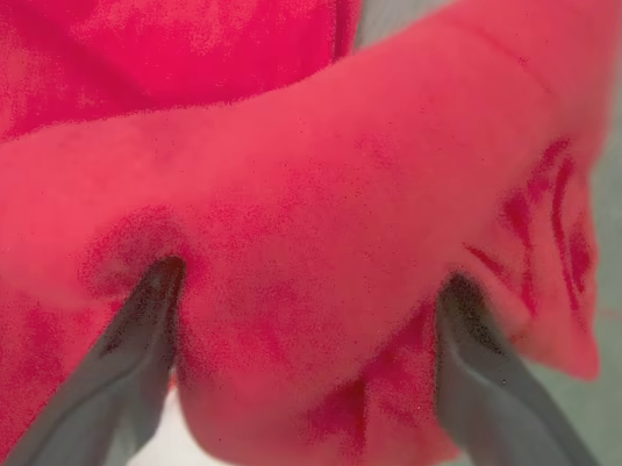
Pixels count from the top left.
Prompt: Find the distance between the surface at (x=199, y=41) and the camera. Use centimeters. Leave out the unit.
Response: 16.8

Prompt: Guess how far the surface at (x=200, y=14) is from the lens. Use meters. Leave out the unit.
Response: 0.167

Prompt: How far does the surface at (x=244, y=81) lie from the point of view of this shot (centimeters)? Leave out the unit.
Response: 16.6

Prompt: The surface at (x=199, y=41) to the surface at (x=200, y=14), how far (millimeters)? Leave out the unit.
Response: 8

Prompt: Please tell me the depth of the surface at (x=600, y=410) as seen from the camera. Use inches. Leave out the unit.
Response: 6.5

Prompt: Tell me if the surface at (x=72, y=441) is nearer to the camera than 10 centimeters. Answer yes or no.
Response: Yes.

